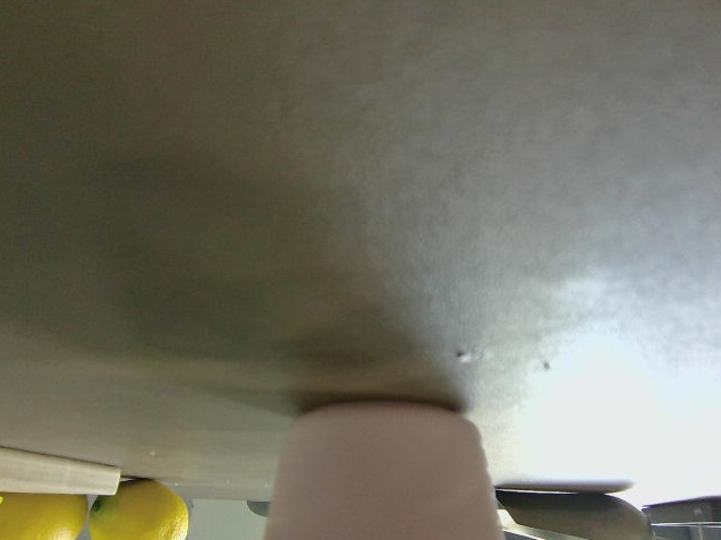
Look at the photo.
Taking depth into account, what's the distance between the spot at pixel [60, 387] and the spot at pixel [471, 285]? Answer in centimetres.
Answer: 11.7 centimetres
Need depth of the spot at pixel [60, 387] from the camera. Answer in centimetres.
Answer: 13.7 centimetres
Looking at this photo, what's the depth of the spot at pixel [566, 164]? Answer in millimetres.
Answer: 48 millimetres
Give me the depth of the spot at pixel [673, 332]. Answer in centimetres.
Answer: 8.7 centimetres
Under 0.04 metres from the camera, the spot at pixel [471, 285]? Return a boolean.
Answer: False
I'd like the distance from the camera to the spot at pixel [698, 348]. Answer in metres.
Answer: 0.094 metres
